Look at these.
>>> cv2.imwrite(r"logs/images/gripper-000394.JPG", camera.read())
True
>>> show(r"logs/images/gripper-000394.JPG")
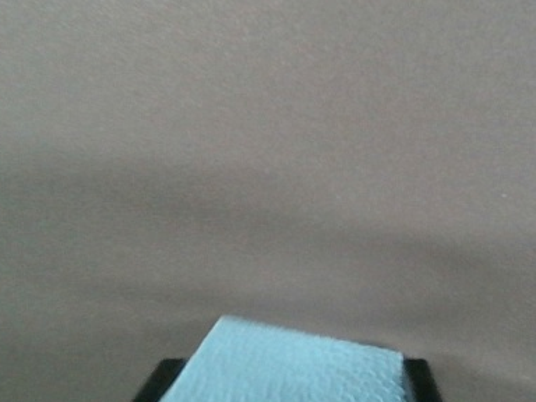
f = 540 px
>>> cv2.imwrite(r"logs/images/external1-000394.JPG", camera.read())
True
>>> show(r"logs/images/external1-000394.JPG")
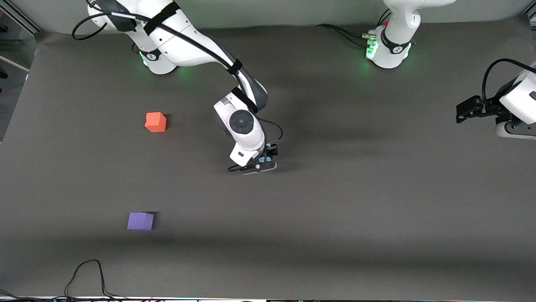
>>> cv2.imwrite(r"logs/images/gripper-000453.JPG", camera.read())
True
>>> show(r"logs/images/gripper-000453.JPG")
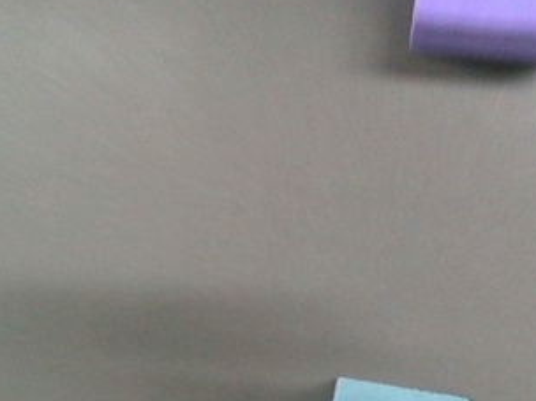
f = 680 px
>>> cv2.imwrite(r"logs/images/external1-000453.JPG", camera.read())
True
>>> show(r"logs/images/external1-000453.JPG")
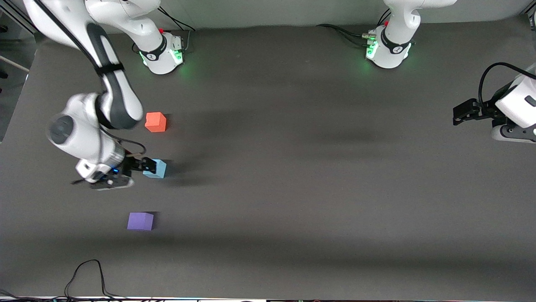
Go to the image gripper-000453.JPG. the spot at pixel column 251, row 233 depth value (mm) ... 307
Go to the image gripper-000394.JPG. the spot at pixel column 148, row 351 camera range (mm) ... 181
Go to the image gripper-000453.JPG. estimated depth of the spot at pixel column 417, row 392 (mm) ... 295
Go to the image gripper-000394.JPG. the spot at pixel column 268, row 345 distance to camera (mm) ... 154
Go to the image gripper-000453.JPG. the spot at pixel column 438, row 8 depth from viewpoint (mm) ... 242
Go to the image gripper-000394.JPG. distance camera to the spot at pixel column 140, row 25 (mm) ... 162
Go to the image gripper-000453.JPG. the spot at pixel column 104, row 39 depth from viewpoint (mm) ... 314
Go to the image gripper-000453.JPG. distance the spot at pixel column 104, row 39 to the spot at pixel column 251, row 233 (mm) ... 107
